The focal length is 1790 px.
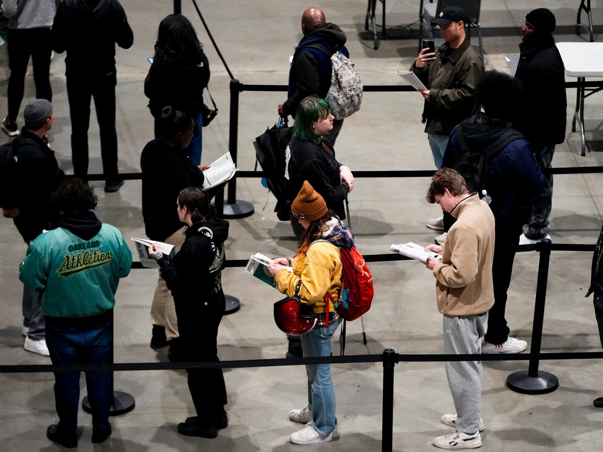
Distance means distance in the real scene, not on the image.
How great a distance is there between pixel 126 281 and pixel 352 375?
288cm

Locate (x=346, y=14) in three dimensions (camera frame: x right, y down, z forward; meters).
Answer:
(0.67, -3.11, 26.26)

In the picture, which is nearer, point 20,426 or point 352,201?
point 20,426

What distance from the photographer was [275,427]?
10.9 meters

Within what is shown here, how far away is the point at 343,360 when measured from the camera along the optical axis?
894 cm

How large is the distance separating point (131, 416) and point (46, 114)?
2041 millimetres

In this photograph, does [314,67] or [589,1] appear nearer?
[314,67]

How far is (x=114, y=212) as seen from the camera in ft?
53.7

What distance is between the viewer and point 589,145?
63.1 ft

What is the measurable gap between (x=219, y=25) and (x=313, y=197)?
54.0 feet

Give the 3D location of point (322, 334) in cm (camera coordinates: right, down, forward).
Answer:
(12, 61, 994)

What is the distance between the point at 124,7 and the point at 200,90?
38.7 ft

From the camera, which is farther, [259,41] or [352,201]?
[259,41]

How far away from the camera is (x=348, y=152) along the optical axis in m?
18.7

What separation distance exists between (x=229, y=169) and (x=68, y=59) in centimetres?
438

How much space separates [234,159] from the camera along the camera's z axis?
15.9m

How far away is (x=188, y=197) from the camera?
33.0ft

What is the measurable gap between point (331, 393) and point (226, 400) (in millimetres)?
1100

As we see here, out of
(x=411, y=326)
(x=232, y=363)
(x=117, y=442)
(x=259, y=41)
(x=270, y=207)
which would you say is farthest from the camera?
(x=259, y=41)

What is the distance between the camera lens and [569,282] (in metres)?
14.4

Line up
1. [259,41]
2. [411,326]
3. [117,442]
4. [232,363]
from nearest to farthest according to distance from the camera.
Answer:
[232,363], [117,442], [411,326], [259,41]

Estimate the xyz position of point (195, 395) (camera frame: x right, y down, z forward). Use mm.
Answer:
(-629, 1005, 10566)

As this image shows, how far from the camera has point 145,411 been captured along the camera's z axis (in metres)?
11.2
